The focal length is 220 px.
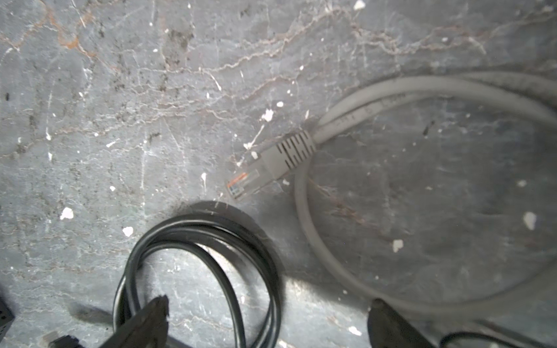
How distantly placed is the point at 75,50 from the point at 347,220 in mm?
187

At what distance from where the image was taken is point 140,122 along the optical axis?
0.13 m

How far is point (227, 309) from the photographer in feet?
0.42

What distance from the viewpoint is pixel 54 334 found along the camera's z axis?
6.31 inches

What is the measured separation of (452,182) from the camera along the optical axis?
0.326 ft

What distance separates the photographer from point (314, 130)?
109mm

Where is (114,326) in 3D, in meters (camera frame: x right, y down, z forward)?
(-0.100, 0.087, 0.129)

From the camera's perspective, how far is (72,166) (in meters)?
0.14

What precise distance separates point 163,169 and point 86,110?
0.213 feet

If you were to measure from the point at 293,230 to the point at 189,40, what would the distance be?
110mm

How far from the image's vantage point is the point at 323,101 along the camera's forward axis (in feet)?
0.35

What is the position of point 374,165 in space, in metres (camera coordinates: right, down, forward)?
(0.044, -0.004, 0.105)

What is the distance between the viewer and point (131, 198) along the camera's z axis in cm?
13.5

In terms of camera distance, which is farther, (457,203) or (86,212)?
(86,212)

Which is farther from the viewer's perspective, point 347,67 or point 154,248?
point 154,248

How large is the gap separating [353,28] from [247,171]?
3.13 inches

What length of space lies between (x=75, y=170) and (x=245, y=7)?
0.14 meters

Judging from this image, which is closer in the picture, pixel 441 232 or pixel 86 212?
pixel 441 232

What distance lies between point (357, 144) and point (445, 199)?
0.04 metres

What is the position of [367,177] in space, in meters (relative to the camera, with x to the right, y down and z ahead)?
(0.041, 0.002, 0.106)

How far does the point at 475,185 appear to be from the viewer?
3.85 inches
